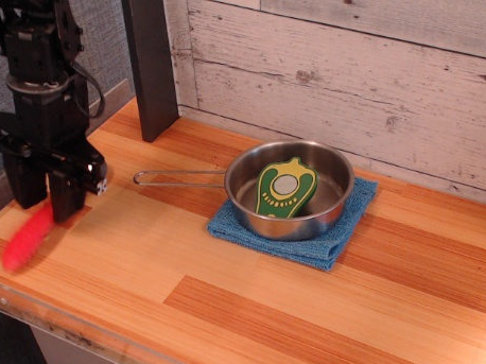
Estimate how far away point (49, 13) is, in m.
0.394
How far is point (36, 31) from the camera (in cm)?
41.3
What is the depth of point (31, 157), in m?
0.477
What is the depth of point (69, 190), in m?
0.469
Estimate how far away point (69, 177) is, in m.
0.463
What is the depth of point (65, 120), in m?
0.458
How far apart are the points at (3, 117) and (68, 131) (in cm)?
5.3
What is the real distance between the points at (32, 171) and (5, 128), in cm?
4.1
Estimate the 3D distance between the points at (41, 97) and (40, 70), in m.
0.017
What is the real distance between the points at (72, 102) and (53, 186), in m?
0.062
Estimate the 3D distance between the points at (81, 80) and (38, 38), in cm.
5.2
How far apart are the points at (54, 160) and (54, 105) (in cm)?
4.8
